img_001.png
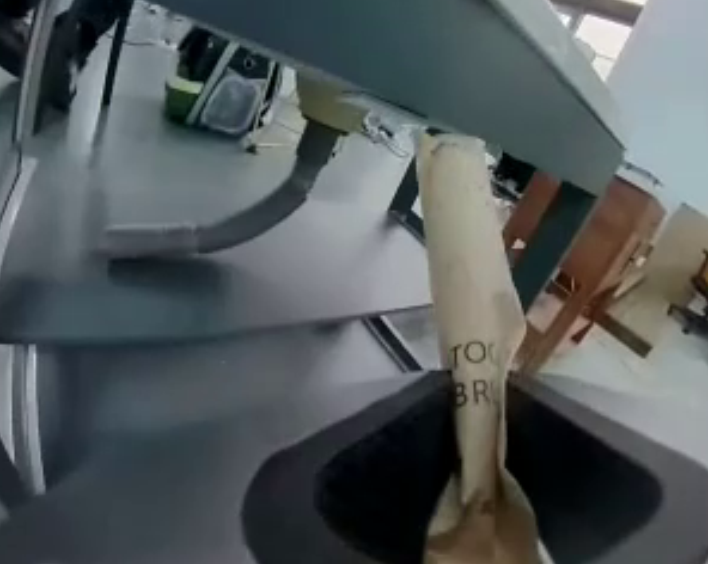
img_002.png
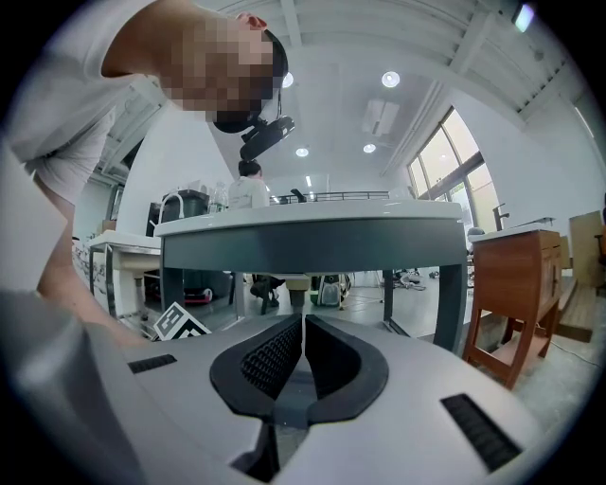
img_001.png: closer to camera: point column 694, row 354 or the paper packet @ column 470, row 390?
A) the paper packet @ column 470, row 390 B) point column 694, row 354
A
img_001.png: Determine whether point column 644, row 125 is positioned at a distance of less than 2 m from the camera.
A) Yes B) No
B
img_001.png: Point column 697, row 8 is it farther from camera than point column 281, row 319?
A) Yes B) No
A
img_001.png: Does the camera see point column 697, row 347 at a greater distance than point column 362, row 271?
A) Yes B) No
A
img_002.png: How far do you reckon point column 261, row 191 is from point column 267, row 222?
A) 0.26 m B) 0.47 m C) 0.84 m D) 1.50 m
C
